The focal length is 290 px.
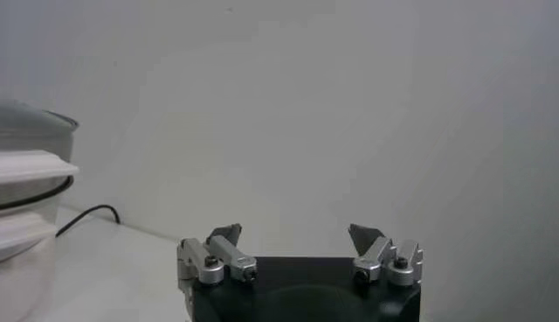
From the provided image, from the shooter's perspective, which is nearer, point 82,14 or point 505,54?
point 505,54

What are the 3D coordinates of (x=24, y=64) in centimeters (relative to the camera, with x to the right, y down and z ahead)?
(-56.3, -21.3, 62.0)

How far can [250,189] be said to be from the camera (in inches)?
21.75

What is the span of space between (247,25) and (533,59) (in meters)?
0.47

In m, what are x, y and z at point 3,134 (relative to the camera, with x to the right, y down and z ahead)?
(-0.234, -0.023, 0.238)

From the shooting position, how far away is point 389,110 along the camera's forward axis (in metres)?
0.49

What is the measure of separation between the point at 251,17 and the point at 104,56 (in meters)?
0.32

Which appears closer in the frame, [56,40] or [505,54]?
[505,54]

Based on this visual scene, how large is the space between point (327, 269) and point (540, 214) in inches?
19.74

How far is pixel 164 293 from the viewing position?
1.387 feet

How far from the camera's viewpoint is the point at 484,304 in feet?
1.64

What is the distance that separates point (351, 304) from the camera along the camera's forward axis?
12.8 cm

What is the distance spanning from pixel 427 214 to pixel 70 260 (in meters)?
0.60

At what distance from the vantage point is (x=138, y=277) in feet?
1.46

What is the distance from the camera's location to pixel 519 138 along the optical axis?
1.501 ft

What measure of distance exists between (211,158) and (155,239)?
201mm

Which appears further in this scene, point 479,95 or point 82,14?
point 82,14

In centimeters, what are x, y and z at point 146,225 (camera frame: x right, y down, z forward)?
(-28.9, 13.3, 60.4)

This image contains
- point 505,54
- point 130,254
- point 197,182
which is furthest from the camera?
point 197,182

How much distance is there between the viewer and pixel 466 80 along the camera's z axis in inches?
18.22

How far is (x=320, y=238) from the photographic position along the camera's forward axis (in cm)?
53.8

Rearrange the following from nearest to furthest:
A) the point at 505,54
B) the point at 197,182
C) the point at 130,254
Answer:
the point at 505,54
the point at 130,254
the point at 197,182

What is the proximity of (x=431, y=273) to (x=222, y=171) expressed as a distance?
42.9cm
